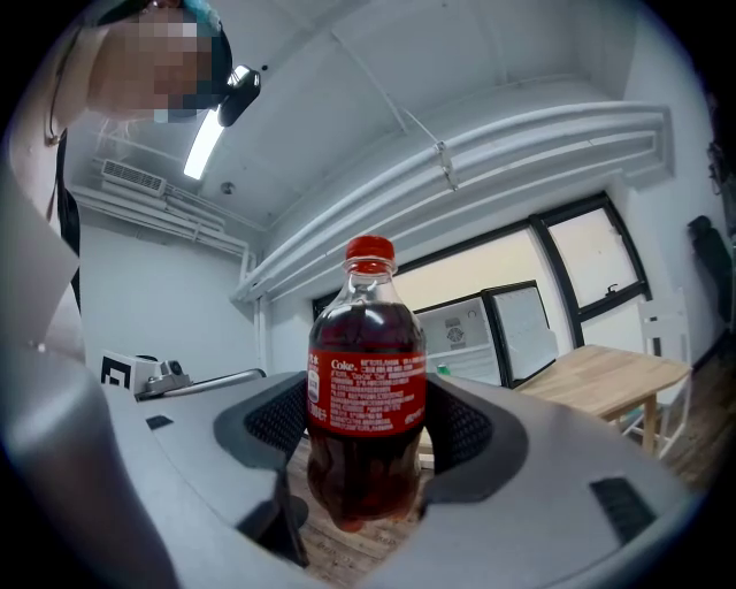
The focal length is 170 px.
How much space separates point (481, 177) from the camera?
1014mm

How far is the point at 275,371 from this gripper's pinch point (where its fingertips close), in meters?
2.751

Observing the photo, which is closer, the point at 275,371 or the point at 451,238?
the point at 451,238

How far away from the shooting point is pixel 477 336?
87.4cm

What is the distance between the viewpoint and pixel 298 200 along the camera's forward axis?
2354mm

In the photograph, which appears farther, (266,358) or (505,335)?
(266,358)

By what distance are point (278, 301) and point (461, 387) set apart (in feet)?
8.976

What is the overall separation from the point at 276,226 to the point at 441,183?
8.439ft

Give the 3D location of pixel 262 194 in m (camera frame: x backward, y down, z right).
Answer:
(-2.192, -1.453, -1.613)

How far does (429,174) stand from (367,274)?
1257 mm

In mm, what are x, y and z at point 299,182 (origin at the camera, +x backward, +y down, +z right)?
(-2137, -1544, -992)

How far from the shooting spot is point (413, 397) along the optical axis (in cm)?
6.9

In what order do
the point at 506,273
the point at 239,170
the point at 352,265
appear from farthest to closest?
the point at 239,170
the point at 506,273
the point at 352,265

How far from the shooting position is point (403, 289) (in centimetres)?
173.9

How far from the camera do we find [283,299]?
2.355 m

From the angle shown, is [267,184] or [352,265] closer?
[352,265]

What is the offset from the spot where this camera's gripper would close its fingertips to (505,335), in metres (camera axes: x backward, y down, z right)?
(-0.513, 0.137, 0.588)

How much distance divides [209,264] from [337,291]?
210.2cm

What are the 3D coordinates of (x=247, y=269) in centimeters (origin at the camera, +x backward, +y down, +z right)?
(-247.3, -34.3, -197.1)

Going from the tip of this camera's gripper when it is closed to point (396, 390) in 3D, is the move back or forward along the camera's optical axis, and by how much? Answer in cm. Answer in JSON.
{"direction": "back", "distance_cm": 4.2}

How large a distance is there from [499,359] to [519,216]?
123.2 cm

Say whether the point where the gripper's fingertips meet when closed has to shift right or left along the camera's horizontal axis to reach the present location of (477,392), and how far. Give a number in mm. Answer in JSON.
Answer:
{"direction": "right", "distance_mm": 51}

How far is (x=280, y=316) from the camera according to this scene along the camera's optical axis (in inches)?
92.05

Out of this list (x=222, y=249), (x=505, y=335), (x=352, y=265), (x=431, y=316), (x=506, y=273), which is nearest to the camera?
(x=352, y=265)

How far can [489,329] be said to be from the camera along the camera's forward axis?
0.691 metres

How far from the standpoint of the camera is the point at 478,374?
80.8 centimetres

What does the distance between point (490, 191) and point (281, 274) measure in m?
2.217
